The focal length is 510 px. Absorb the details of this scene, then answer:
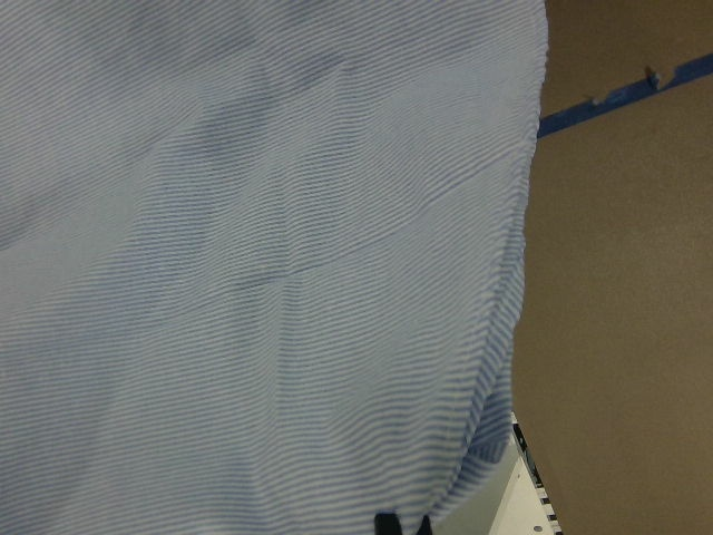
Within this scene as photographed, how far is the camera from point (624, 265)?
31.4 cm

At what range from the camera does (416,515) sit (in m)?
0.154

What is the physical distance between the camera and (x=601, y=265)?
31.6 cm

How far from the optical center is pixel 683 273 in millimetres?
311

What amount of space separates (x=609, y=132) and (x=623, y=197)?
0.040 metres

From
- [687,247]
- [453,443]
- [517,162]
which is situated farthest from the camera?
[687,247]

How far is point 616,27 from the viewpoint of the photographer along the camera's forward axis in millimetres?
261

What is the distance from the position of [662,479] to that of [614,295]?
16.4 cm

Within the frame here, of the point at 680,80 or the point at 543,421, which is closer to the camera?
the point at 680,80

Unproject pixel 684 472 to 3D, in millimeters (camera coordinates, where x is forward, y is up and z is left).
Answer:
(374, -150, -238)

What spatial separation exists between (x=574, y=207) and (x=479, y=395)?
18.0 centimetres

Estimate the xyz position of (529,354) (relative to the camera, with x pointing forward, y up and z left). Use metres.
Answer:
(0.351, -0.061, -0.117)

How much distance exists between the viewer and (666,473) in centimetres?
37.7

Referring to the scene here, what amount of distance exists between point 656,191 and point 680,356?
117 millimetres

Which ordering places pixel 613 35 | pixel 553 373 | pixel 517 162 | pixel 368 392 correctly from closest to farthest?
pixel 368 392 → pixel 517 162 → pixel 613 35 → pixel 553 373

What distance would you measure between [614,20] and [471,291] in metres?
0.179

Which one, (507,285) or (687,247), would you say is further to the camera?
(687,247)

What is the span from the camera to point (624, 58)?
10.48 inches

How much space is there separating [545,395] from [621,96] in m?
0.202

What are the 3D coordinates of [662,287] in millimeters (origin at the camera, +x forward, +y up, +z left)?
(316, -13, -187)

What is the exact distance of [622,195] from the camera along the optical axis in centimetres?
29.6

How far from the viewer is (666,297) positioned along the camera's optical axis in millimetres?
319

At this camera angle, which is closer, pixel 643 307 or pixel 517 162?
pixel 517 162
